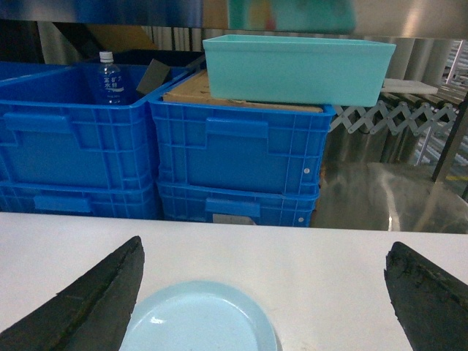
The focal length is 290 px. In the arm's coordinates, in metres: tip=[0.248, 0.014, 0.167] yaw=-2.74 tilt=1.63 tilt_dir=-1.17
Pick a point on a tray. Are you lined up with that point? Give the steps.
Tray: pixel (199, 318)
Where the gripper would land if lowered vertically: below the picture
Error right in the picture: about -0.055 m
Error up in the picture: about 0.169 m
Picture right, in the arm's axes = (cos(yaw), sin(yaw)) = (cos(-2.74), sin(-2.74)) = (-0.920, -0.391)
Picture up, in the arm's axes = (-sin(yaw), cos(yaw)) = (0.391, -0.920)
Move = error right * picture right + error up * picture up = -0.055 * (-0.920, -0.391) + 0.169 * (0.391, -0.920) = (0.117, -0.134) m
Target = tip + move = (0.248, 0.014) + (0.117, -0.134) = (0.365, -0.120) m
Length of the move = sqrt(0.117^2 + (-0.134)^2) = 0.178 m
Lined up (within 0.02 m)? 0.178 >= 0.02, so no
